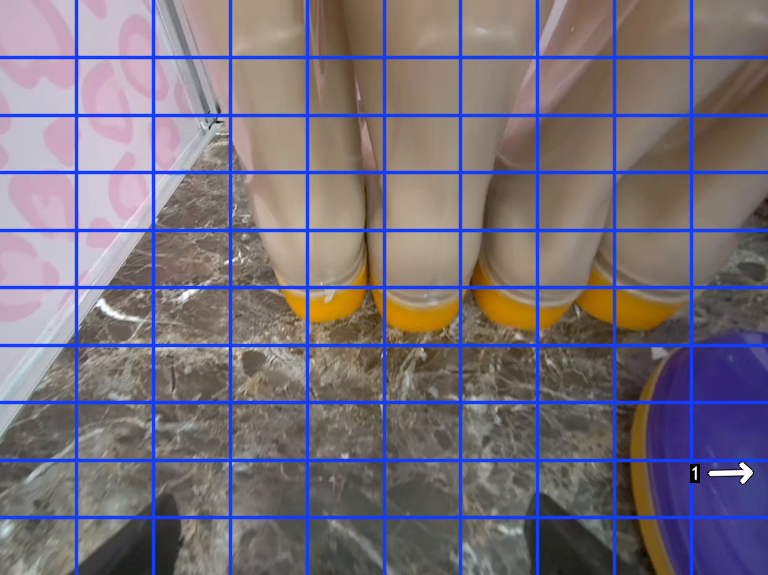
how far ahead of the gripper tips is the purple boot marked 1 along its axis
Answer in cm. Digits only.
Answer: 2.6
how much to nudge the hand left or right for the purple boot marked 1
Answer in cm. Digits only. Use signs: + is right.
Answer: +14.4
